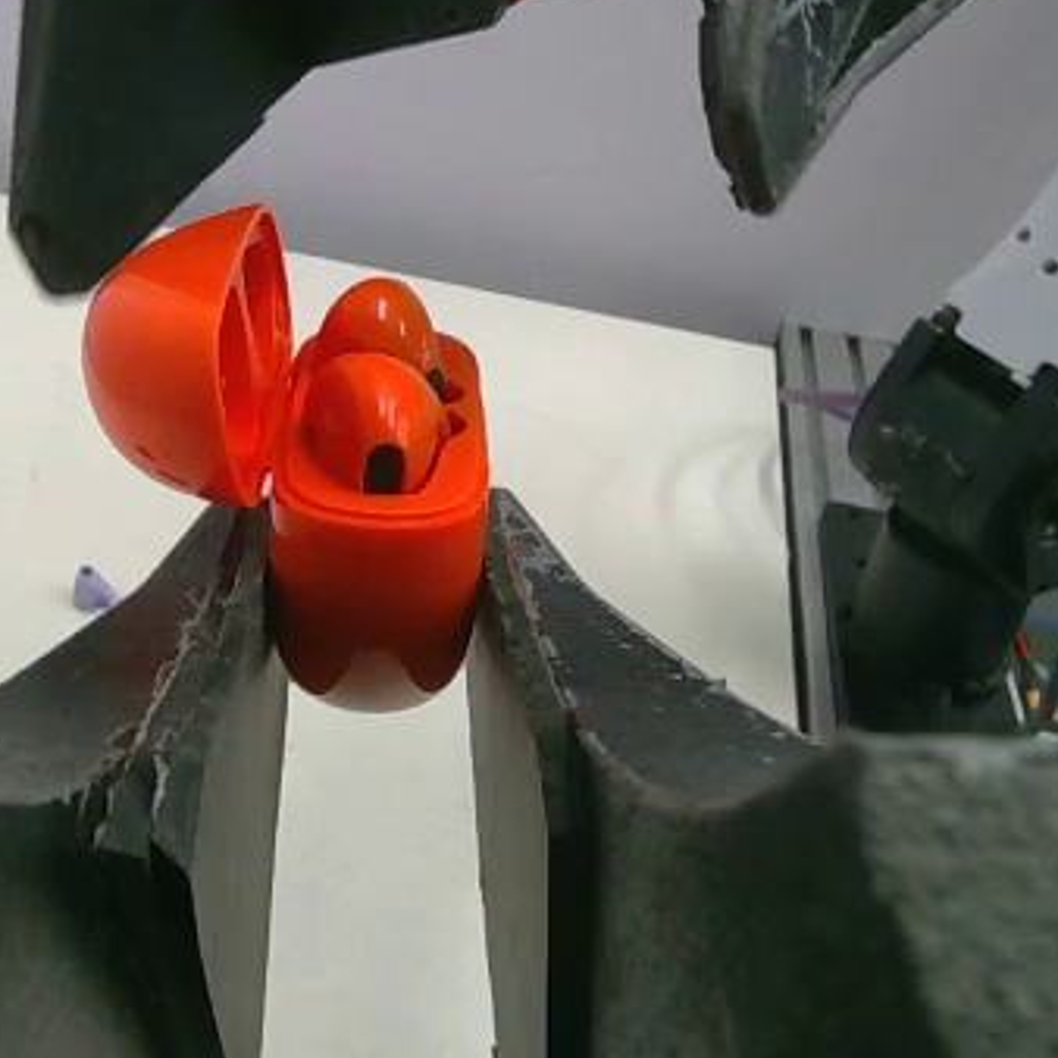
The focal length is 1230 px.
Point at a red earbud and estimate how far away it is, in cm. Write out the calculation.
Pixel: (370, 405)
Edges: (305, 422), (442, 422)
Apparent span = 442 - 305 = 137 px
True span: about 1.3 cm
Distance = focal length * true span / apparent span = 1230 * 1.3 / 137 = 11.7 cm
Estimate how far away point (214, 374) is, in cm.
10.5
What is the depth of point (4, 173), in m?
0.870
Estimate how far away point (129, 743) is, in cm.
7.4
